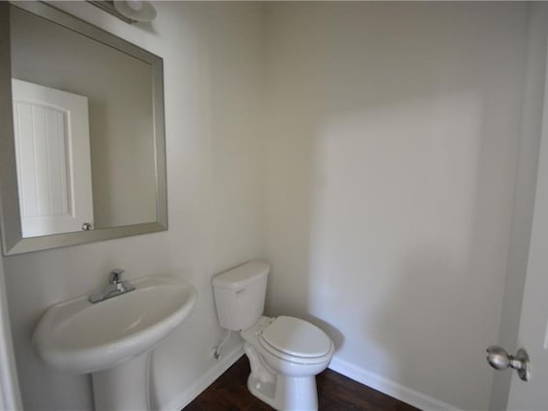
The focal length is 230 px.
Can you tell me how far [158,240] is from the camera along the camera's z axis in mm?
1123

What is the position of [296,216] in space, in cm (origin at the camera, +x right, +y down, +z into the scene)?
(15, 7, 159)

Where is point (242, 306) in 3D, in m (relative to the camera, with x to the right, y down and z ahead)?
(-0.19, 0.60, 1.37)

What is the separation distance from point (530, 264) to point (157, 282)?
1.23 metres

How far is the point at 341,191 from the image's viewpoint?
55.3 inches

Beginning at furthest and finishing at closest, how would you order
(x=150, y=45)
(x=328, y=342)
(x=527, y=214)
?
(x=328, y=342), (x=150, y=45), (x=527, y=214)

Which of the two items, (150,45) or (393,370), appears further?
(393,370)

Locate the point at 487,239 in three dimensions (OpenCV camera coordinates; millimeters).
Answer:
(993, 157, 1048)

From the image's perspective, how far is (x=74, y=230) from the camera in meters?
0.87

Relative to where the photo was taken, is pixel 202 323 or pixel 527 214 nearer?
pixel 527 214

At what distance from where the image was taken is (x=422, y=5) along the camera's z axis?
1.12 m

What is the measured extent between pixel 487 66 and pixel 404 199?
67 cm

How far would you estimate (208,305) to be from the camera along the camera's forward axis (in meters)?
1.38

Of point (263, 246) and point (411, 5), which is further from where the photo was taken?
point (263, 246)

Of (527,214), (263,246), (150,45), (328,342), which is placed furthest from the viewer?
(263,246)

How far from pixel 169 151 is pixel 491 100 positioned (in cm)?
150

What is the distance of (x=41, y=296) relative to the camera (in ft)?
2.61

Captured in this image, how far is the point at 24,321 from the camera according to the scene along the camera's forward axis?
2.51 ft

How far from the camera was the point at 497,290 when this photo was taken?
104 cm

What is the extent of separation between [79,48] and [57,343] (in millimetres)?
997

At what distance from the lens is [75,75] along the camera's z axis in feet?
2.86

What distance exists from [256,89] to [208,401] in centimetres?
195

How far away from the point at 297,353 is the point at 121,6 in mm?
1672
